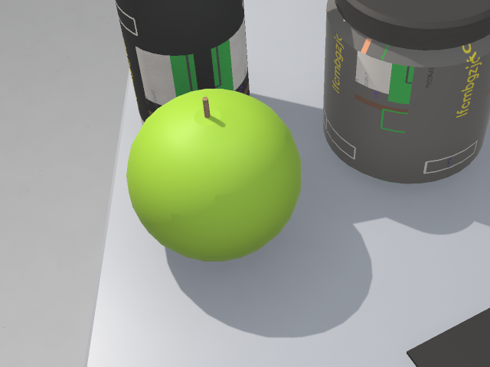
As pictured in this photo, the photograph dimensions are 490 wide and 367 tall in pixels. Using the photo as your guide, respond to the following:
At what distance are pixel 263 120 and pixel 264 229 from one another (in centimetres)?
4.8

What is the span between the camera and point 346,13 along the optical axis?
0.344 m

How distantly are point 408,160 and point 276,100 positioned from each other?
0.101 m

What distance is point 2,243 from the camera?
1383 mm

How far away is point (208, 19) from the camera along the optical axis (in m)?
0.354

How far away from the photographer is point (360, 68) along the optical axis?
1.145 feet

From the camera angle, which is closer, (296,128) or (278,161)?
(278,161)

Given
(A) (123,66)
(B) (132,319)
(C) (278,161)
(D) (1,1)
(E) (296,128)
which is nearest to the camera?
(C) (278,161)

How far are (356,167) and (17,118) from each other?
1.329 m

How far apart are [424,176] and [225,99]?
0.115m

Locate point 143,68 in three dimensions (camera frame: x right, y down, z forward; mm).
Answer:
(-51, -58, 380)

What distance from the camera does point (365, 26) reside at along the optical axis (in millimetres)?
336

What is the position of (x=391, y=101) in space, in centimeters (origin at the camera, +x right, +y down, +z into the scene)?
(6.8, -3.8, 35.2)

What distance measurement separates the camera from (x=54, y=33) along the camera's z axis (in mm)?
1799

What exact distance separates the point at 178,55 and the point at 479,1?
0.139 meters

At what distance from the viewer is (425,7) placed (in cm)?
32.9

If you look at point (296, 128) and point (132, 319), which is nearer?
point (132, 319)

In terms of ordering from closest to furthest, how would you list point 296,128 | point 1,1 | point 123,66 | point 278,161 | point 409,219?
point 278,161
point 409,219
point 296,128
point 123,66
point 1,1

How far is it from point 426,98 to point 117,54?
1.457 metres

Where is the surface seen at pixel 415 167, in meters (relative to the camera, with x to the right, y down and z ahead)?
(0.085, -0.008, 0.381)

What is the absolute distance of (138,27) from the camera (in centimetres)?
35.9

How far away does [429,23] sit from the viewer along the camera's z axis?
1.056 feet
